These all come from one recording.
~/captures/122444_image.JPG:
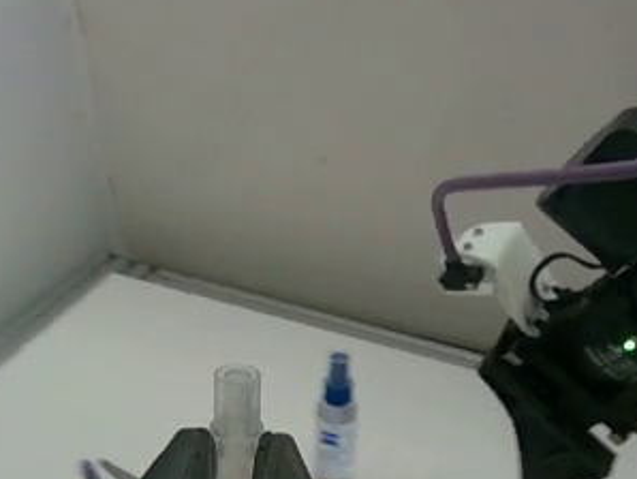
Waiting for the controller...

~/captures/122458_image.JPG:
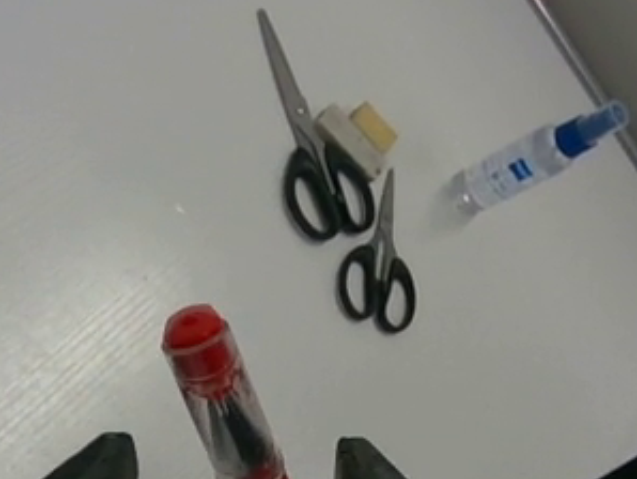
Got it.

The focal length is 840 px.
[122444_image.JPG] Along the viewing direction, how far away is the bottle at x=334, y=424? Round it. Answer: 62 cm.
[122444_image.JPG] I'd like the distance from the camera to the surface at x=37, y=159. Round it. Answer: 89 cm.
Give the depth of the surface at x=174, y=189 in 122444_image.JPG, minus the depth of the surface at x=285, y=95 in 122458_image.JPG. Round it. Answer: 42 cm.
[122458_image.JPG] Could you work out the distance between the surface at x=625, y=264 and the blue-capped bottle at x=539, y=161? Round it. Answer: 21 cm.
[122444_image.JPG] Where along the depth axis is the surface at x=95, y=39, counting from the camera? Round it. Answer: 91 cm.
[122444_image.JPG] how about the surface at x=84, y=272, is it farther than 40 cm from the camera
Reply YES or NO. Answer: YES.
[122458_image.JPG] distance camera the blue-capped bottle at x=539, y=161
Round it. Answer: 55 cm.
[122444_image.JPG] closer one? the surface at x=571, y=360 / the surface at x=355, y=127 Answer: The surface at x=571, y=360.
